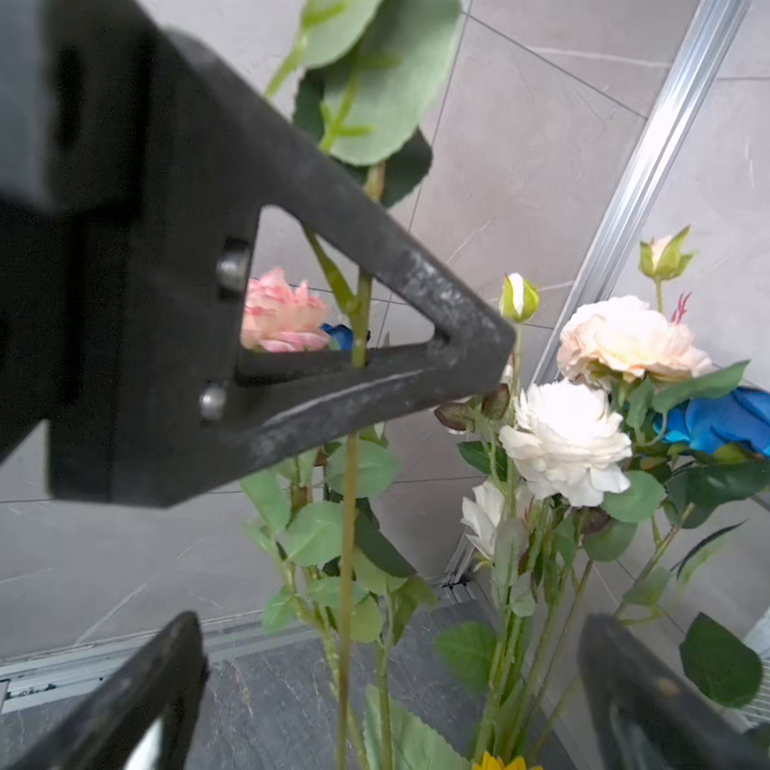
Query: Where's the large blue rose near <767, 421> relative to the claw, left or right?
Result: right
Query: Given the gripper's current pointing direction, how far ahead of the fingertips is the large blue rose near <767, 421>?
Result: around 14.0 cm
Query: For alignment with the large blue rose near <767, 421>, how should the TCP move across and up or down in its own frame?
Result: right by 19.8 cm and down by 3.3 cm
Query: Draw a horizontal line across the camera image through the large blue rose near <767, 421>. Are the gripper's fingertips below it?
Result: yes
